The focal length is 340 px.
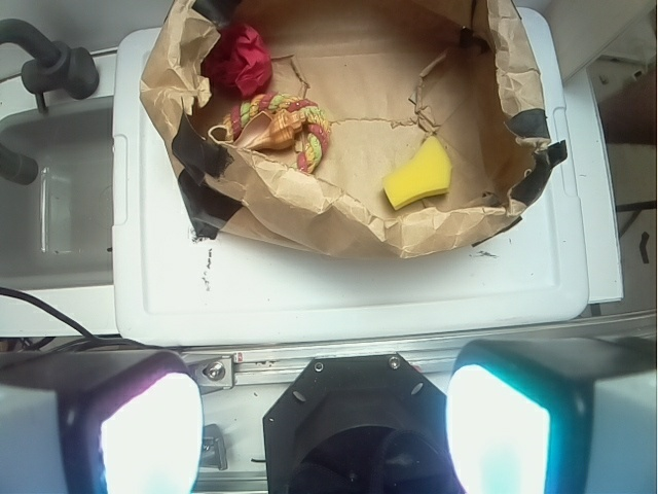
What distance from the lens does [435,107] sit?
0.304 meters

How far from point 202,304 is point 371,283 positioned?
14.7 cm

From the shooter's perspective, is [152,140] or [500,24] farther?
[152,140]

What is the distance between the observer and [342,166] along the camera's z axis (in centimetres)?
30.1

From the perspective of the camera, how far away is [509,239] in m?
0.286

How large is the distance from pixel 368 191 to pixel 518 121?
13.1cm

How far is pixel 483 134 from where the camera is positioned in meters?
0.295

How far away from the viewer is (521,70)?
18.9 centimetres

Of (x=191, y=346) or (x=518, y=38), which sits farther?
(x=191, y=346)

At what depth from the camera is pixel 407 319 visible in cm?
28.3

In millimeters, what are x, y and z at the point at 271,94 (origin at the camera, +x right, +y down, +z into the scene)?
(-36, -141, 299)

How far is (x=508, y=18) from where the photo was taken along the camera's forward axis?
0.184m

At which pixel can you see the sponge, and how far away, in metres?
(421, 175), 0.267 metres

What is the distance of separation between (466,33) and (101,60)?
344 millimetres

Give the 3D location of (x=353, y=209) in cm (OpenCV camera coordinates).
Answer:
(2.0, -2.1, 17.1)

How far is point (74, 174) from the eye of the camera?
310 mm

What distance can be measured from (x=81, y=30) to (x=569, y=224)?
0.492 metres
